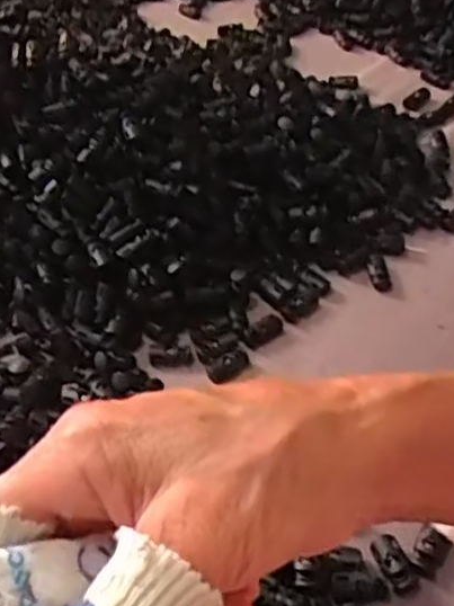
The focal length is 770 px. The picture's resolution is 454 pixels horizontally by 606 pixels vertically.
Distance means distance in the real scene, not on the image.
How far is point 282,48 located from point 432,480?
0.619m

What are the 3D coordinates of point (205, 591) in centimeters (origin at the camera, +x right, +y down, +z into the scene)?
(-0.5, 6.5, 17.5)

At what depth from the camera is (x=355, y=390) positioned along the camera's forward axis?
0.709 ft

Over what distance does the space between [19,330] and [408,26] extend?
0.498 meters

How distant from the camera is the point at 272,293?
524mm

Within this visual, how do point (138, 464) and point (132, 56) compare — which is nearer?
point (138, 464)

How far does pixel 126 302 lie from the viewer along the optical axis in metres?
0.500

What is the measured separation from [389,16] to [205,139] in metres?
0.314

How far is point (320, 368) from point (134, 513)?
31.9 centimetres

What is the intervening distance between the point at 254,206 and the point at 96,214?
112 millimetres

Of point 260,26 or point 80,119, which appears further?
point 260,26

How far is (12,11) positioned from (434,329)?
392mm

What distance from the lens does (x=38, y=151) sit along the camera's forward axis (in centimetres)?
54.1

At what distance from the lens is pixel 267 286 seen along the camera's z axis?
1.730ft

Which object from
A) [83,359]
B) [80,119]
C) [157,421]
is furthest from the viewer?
[80,119]

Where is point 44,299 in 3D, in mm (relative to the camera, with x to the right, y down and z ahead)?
(-122, -3, 502)

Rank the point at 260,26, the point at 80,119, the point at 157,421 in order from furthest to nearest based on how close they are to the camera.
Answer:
the point at 260,26 → the point at 80,119 → the point at 157,421

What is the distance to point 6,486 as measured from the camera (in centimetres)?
19.4

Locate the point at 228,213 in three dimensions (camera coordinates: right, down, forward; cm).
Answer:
(0.0, -6.4, 54.7)

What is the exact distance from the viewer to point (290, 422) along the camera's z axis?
19.6 cm

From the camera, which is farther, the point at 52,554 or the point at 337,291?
the point at 337,291

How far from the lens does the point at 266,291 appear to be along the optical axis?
527 mm

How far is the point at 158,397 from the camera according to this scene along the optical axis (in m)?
0.202
